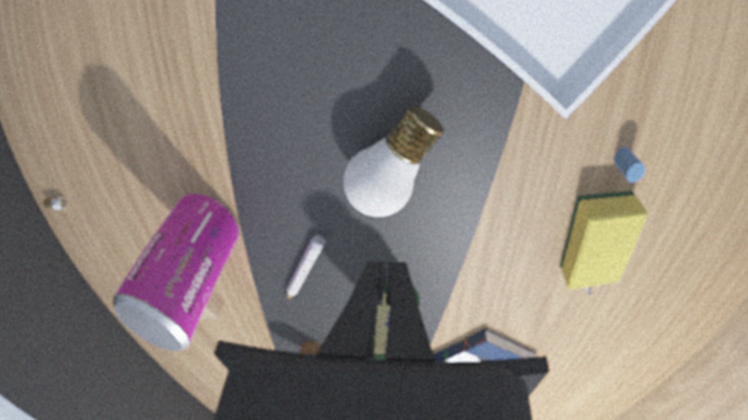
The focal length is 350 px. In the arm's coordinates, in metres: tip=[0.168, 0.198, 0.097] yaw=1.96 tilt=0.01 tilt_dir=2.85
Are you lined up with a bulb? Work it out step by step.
Bulb: pixel (392, 164)
Spot straight below the gripper: (397, 154)
Offset right in the picture ≈ -0.003 m
Offset up in the picture ≈ -0.005 m
Picture right, in the arm's axes = (cos(yaw), sin(yaw)) = (cos(1.96), sin(1.96)) = (-0.379, 0.925)
Picture up, in the arm's axes = (-sin(yaw), cos(yaw)) = (-0.925, -0.379)
Move = offset right × picture right + offset up × picture up = -0.003 × (-0.379, 0.925) + (-0.005) × (-0.925, -0.379) = (0.006, -0.001) m
Target = tip + move = (0.168, 0.198) + (0.006, -0.001) = (0.174, 0.197) m
Length of the move = √(0.006² + (-0.001)²) = 0.006 m
Lined up (within 0.02 m)? 0.006 < 0.02, so yes
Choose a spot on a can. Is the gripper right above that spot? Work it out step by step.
Can: pixel (178, 273)
Spot straight below the gripper: (397, 154)
Offset right in the picture ≈ -0.152 m
Offset up in the picture ≈ -0.066 m
Picture right, in the arm's axes = (cos(yaw), sin(yaw)) = (cos(1.96), sin(1.96)) = (-0.379, 0.925)
Picture up, in the arm's axes = (-sin(yaw), cos(yaw)) = (-0.925, -0.379)
Move = offset right × picture right + offset up × picture up = -0.152 × (-0.379, 0.925) + (-0.066) × (-0.925, -0.379) = (0.119, -0.116) m
Target = tip + move = (0.168, 0.198) + (0.119, -0.116) = (0.287, 0.082) m
Length of the move = √(0.119² + (-0.116)²) = 0.166 m
Lined up (within 0.02 m)? 0.166 ≥ 0.02, so no
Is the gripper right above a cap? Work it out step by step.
Cap: pixel (629, 164)
Spot straight below the gripper: (397, 154)
Offset right in the picture ≈ 0.167 m
Offset up in the picture ≈ -0.010 m
Picture right, in the arm's axes = (cos(yaw), sin(yaw)) = (cos(1.96), sin(1.96)) = (-0.379, 0.925)
Picture up, in the arm's axes = (-sin(yaw), cos(yaw)) = (-0.925, -0.379)
Move = offset right × picture right + offset up × picture up = 0.167 × (-0.379, 0.925) + (-0.010) × (-0.925, -0.379) = (-0.054, 0.158) m
Target = tip + move = (0.168, 0.198) + (-0.054, 0.158) = (0.114, 0.356) m
Length of the move = √((-0.054)² + 0.158²) = 0.167 m
Lined up (within 0.02 m)? 0.167 ≥ 0.02, so no
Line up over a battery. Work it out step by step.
Battery: pixel (54, 203)
Spot straight below the gripper: (397, 154)
Offset right in the picture ≈ -0.423 m
Offset up in the picture ≈ -0.075 m
Picture right, in the arm's axes = (cos(yaw), sin(yaw)) = (cos(1.96), sin(1.96)) = (-0.379, 0.925)
Picture up, in the arm's axes = (-sin(yaw), cos(yaw)) = (-0.925, -0.379)
Move = offset right × picture right + offset up × picture up = -0.423 × (-0.379, 0.925) + (-0.075) × (-0.925, -0.379) = (0.230, -0.363) m
Target = tip + move = (0.168, 0.198) + (0.230, -0.363) = (0.398, -0.165) m
Length of the move = √(0.230² + (-0.363)²) = 0.430 m
Lined up to begin with (within 0.02 m)? 0.430 ≥ 0.02, so no
